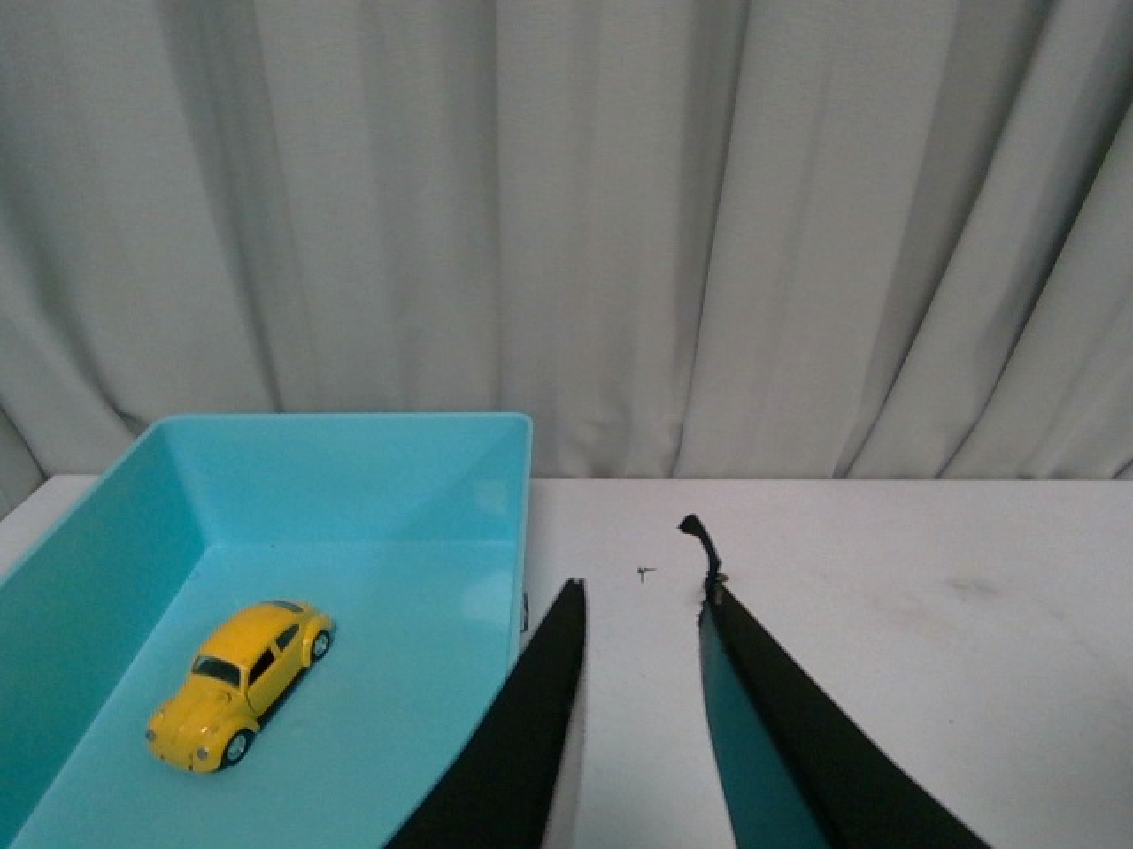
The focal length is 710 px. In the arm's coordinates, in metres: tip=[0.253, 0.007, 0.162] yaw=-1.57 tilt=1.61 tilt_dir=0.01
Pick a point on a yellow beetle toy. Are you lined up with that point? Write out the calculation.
Yellow beetle toy: pixel (241, 683)
Going straight down, the gripper lands: below the picture
Gap right in the picture ~ -0.168 m
Gap up in the picture ~ 0.175 m
Picture right, in the arm's axes = (cos(yaw), sin(yaw)) = (cos(-1.57), sin(-1.57)) = (0.001, -1.000)
Picture up, in the arm's axes = (-sin(yaw), cos(yaw)) = (1.000, 0.001)
Move = gap right * picture right + gap up * picture up = -0.168 * (0.001, -1.000) + 0.175 * (1.000, 0.001) = (0.175, 0.168) m
New position = tip + move = (0.253, 0.007) + (0.175, 0.168) = (0.428, 0.175) m
Distance to move = sqrt(0.175**2 + 0.168**2) = 0.243 m
Lined up (within 0.02 m)? 0.243 >= 0.02, so no
